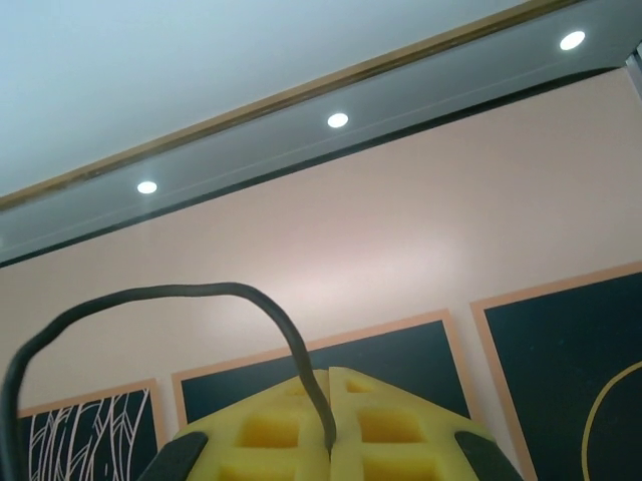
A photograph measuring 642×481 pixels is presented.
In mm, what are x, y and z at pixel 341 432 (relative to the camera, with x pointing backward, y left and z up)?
(-63, -3, -30)

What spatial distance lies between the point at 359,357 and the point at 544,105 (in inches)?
13.43

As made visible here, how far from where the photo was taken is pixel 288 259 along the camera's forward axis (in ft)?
1.526

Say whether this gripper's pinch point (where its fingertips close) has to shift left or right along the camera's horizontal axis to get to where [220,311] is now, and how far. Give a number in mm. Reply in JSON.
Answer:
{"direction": "left", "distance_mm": 121}

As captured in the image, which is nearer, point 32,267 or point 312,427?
point 312,427

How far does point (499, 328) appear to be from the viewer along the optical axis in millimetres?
399

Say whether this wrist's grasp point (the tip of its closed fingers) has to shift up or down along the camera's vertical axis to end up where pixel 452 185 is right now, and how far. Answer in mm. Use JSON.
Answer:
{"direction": "up", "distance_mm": 100}

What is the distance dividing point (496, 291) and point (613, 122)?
213 mm

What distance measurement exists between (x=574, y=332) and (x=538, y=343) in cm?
3.5

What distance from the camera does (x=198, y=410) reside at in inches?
17.89

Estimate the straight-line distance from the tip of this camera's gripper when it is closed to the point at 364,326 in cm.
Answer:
34.3

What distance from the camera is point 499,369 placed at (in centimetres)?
39.1

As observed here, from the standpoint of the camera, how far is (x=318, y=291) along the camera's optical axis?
17.67 inches

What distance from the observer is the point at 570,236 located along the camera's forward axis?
397mm

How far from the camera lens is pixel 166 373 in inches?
18.57

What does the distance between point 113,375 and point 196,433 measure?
0.503 m

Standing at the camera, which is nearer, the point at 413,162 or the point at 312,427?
the point at 312,427

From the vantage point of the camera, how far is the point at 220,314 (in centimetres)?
46.8

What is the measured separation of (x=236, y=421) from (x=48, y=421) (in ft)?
1.889

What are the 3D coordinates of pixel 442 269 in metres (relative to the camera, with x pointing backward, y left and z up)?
(-0.423, -0.131, -0.026)

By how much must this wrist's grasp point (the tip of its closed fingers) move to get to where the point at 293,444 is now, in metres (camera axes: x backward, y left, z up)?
(0.022, 0.007, -0.002)

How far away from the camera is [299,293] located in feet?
1.488

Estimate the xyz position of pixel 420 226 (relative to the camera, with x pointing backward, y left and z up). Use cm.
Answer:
(-43.8, -11.1, 2.0)

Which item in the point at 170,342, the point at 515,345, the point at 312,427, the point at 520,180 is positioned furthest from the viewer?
the point at 170,342

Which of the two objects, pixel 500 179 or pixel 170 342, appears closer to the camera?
pixel 500 179

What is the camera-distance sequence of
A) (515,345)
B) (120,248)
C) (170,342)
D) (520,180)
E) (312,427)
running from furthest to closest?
1. (120,248)
2. (170,342)
3. (520,180)
4. (515,345)
5. (312,427)

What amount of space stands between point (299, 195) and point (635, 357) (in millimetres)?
376
